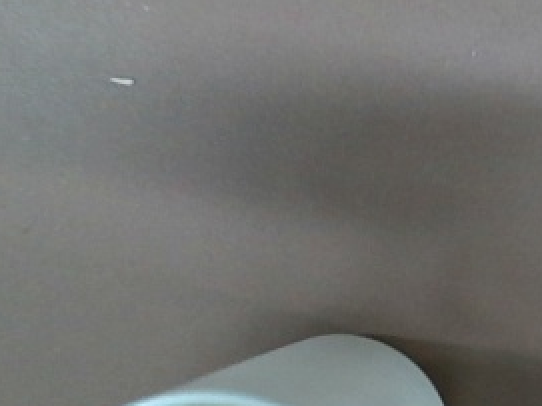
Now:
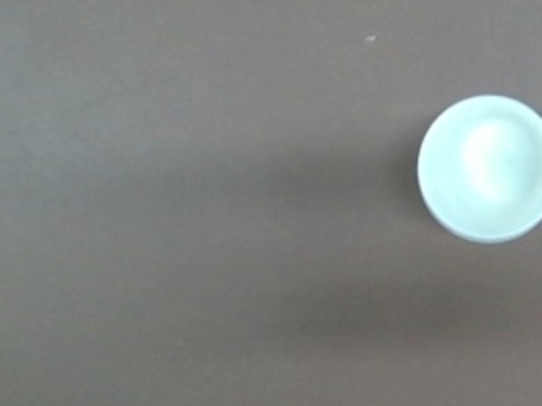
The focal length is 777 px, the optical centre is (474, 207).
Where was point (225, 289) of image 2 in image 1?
out of view
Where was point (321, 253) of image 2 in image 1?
out of view
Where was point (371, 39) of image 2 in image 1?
[113, 78]
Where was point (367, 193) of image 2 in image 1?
out of view
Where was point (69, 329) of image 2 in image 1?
out of view
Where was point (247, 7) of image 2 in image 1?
out of view
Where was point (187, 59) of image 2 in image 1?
out of view
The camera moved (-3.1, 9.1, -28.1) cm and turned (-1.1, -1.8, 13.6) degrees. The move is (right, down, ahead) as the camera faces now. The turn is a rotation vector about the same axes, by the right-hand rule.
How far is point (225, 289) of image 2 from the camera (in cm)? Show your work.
Match in image 1: out of view, so can't triangulate
Estimated depth ≈ 52.0 cm
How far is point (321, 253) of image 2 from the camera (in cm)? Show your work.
Match in image 1: out of view, so can't triangulate
Estimated depth ≈ 51.0 cm
